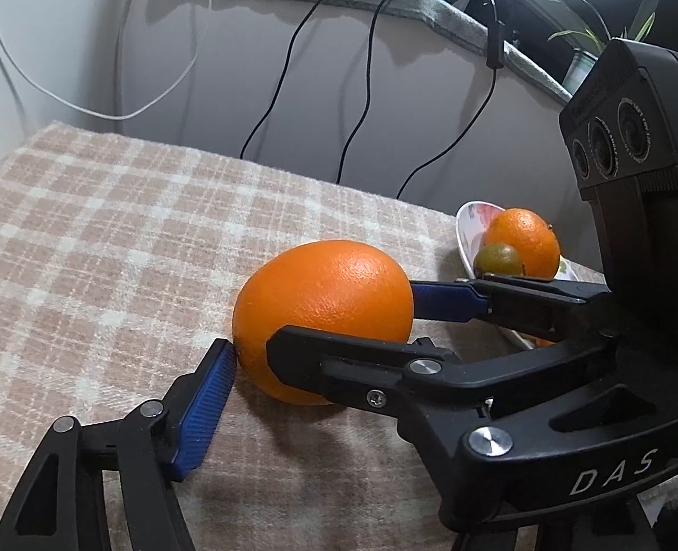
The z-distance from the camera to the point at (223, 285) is 16 cm.
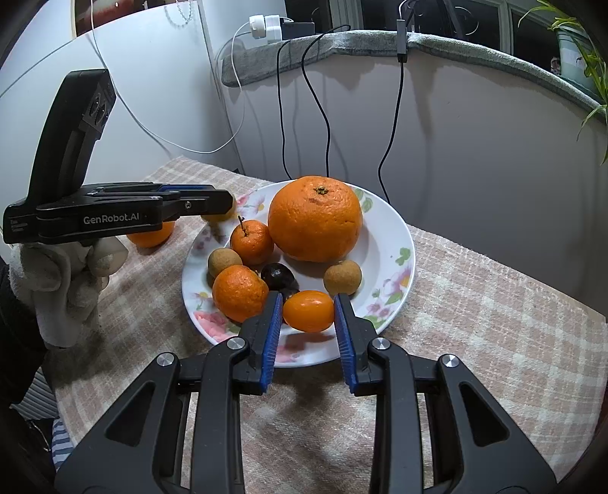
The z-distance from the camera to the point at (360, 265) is 18 cm.
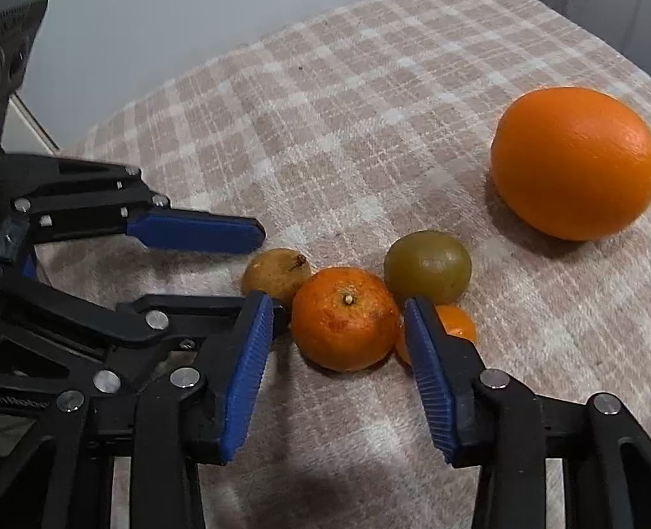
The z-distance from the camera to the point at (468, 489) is 12 cm.
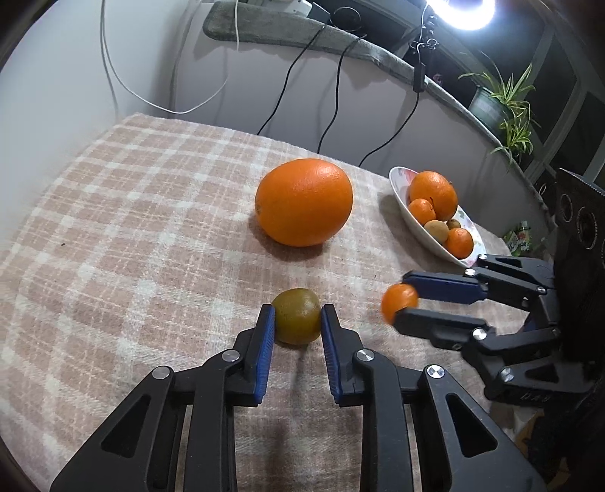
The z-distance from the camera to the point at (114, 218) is 13 cm.
